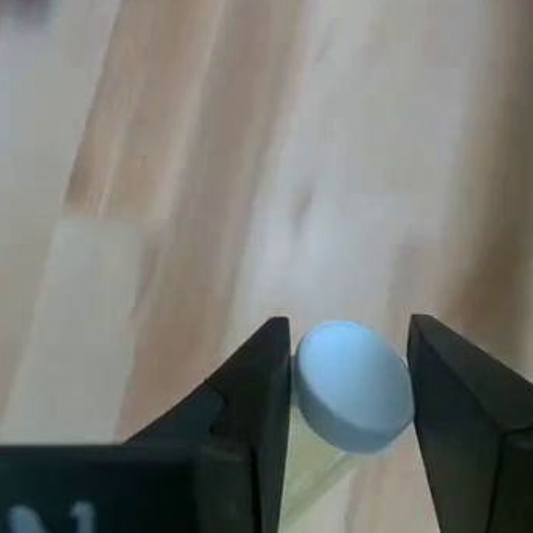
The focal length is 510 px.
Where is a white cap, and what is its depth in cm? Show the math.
Pixel: (351, 373)
Opposite edges: (302, 338), (398, 434)
Span in the image = √((398 - 302)² + (434 - 338)²) = 136 px
Real span ≈ 2.6 cm
Distance = focal length · real span / span in the image = 510 · 2.6 / 136 = 9.8 cm
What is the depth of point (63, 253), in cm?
21.1
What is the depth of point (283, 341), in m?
0.093
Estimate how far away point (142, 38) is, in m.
0.223
